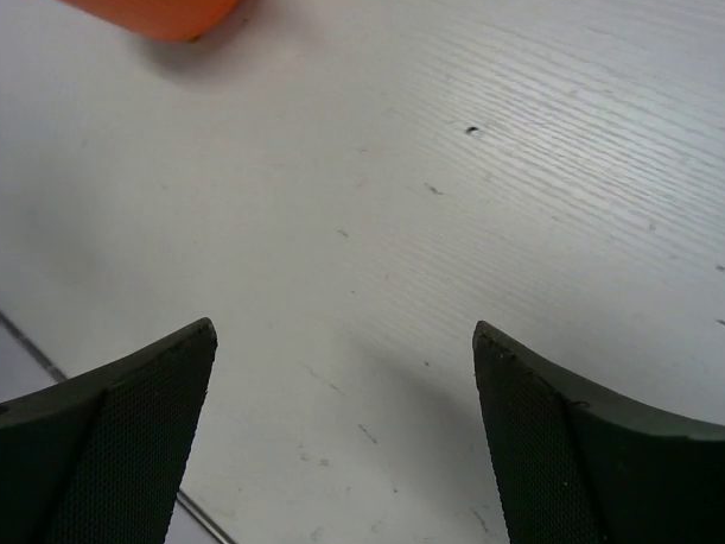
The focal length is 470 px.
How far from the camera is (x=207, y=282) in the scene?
13.47 inches

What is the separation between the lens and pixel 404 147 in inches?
10.65

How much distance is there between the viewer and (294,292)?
1.013ft

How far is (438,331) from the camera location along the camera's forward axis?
26.7cm

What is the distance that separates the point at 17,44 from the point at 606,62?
49.9cm

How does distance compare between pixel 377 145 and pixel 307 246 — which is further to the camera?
pixel 307 246

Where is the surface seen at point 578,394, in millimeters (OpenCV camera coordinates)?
(41, 24, 88)

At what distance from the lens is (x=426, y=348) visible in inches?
10.64

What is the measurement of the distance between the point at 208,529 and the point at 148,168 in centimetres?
28.4

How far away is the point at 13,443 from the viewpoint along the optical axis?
0.06 metres

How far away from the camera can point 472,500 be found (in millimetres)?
262

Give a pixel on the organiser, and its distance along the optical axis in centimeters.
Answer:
(161,5), 27.3 centimeters

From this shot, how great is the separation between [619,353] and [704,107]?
11.8cm

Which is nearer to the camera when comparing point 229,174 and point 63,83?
point 229,174

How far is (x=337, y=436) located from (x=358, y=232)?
0.13 m

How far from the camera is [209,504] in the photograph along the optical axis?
35.3 cm

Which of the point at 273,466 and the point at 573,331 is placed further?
the point at 273,466

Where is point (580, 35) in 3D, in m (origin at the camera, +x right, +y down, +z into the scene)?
(0.107, -0.116, 0.227)
